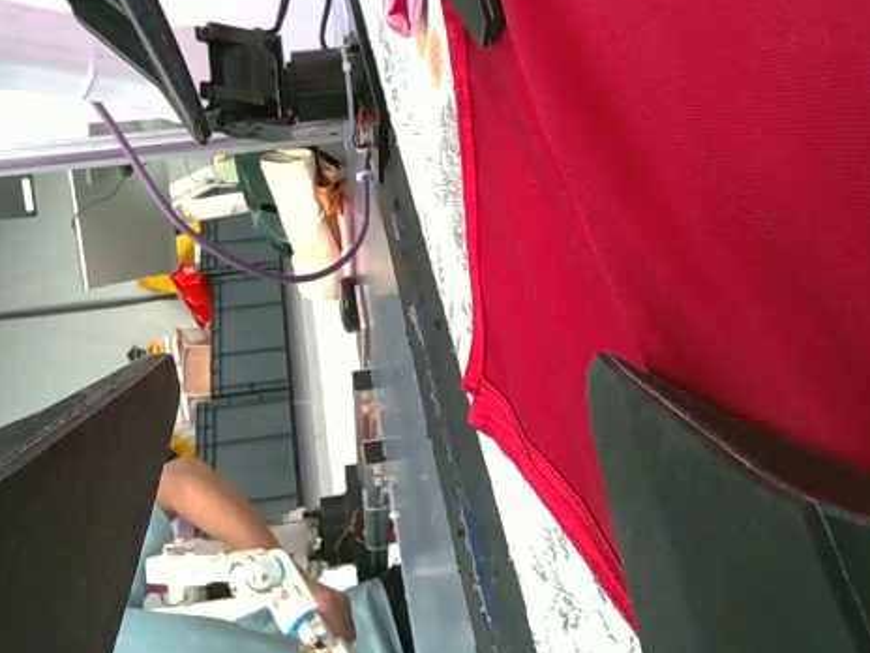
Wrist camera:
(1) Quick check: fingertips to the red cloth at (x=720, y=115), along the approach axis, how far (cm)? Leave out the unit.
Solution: 1.6
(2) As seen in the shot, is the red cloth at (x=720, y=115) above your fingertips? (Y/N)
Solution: Y
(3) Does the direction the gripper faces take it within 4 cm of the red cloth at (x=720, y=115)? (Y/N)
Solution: N
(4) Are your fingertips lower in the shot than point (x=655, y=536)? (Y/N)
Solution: N
